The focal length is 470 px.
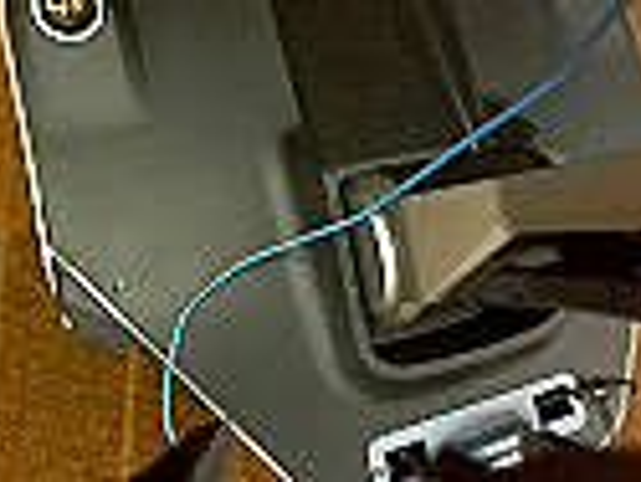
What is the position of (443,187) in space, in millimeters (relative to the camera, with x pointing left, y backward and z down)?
(-90, -348, -40)

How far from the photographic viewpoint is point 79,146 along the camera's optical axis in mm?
369

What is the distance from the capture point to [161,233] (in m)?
0.38

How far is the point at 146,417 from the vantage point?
64.2 centimetres

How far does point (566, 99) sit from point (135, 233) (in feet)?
1.50

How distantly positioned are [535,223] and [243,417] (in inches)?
10.40

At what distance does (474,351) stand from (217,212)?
0.799ft

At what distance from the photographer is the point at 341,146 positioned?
17.46 inches

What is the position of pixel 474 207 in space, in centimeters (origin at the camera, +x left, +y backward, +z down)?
(-8.7, -27.1, -1.9)

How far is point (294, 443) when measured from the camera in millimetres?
381

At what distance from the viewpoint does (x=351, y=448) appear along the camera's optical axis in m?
0.39

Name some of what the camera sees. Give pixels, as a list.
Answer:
- blue cable (248, 258)

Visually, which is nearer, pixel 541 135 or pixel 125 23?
pixel 125 23

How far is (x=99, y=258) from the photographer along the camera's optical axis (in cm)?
36.2

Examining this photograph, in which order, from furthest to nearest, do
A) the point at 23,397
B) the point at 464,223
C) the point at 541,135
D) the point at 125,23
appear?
the point at 23,397, the point at 541,135, the point at 125,23, the point at 464,223

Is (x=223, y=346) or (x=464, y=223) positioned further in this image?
(x=223, y=346)

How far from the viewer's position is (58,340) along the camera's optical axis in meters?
0.61

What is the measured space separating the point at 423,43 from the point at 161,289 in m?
0.37
